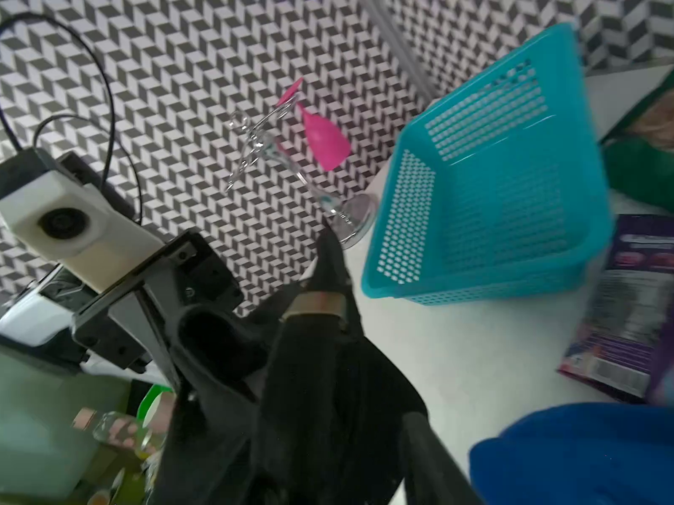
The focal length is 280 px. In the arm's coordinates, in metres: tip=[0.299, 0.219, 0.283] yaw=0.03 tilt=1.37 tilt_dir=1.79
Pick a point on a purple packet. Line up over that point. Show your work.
Purple packet: at (639, 306)
Where the gripper would land: below the image
Offset right in the image ≈ 0.141 m
Offset up in the image ≈ 0.120 m
Image right, in the arm's axes = (cos(yaw), sin(yaw)) = (cos(0.03), sin(0.03)) = (1.000, 0.030)
Image up, in the arm's axes = (-sin(yaw), cos(yaw)) = (-0.030, 1.000)
Move = offset right × image right + offset up × image up = 0.141 × (1.000, 0.030) + 0.120 × (-0.030, 1.000) = (0.137, 0.124) m
Goal = tip + move = (0.299, 0.219) + (0.137, 0.124) = (0.436, 0.343) m
Length of the move = √(0.137² + 0.124²) = 0.185 m
Lined up to begin with (within 0.02 m)? 0.185 ≥ 0.02, so no
